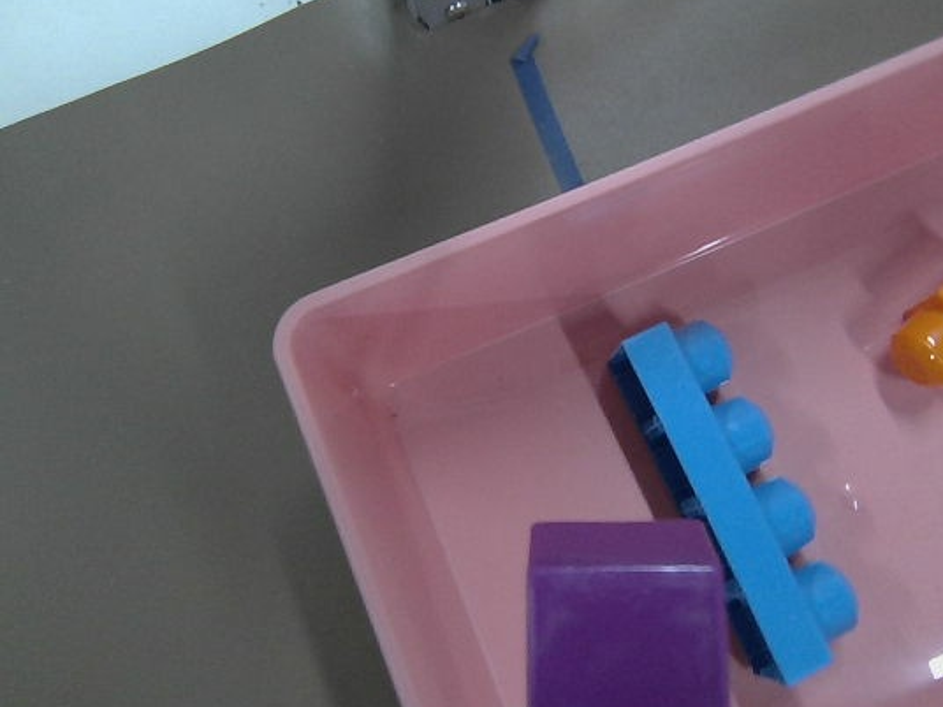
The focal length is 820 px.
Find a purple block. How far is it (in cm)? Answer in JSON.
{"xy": [625, 644], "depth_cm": 11.8}
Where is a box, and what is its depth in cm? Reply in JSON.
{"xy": [354, 468], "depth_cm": 24.0}
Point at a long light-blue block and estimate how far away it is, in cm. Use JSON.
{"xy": [739, 502], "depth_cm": 28.7}
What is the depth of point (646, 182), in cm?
23.9
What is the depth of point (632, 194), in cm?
24.4
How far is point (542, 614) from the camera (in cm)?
11.9
